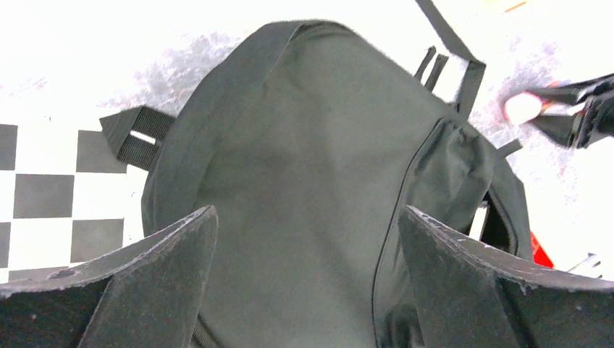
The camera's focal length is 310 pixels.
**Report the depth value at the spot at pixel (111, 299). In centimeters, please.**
7.0

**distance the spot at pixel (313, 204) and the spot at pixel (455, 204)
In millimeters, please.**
136

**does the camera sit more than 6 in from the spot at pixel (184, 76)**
yes

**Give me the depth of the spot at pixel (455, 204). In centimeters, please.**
28.8

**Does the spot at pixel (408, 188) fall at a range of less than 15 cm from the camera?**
no

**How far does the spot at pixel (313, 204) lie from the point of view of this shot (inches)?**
10.0

